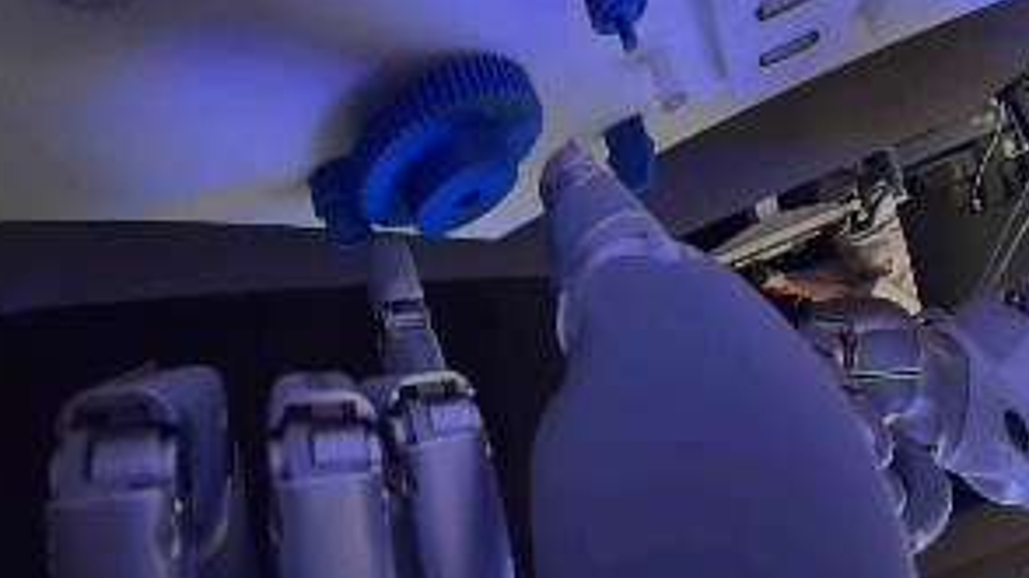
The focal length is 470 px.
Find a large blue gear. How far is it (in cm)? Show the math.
Pixel: (439, 152)
Edge pixels: (361, 205), (533, 90)
Size in pixels = sqrt((533 - 361)**2 + (205 - 90)**2) = 207 px
Actual size ~ 5.6 cm
Depth = focal length * actual size / size in pixels = 470 * 5.6 / 207 = 12.7 cm
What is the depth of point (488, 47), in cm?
11.9
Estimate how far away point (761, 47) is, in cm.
14.6
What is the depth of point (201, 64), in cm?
8.1
